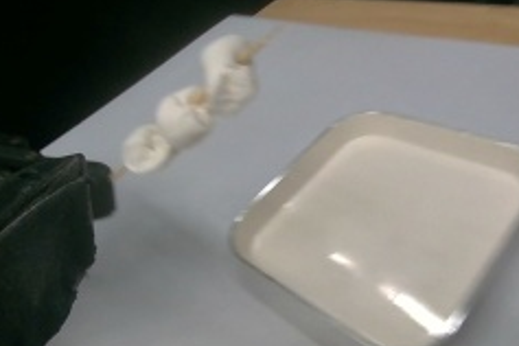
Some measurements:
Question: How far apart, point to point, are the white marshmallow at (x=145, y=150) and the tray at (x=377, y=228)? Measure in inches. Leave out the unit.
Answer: 6.1

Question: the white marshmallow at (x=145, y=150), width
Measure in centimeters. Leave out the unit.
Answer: 2.0

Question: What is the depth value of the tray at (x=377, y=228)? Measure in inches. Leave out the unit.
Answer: 11.4

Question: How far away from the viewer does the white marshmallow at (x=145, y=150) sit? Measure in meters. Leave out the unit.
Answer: 0.200

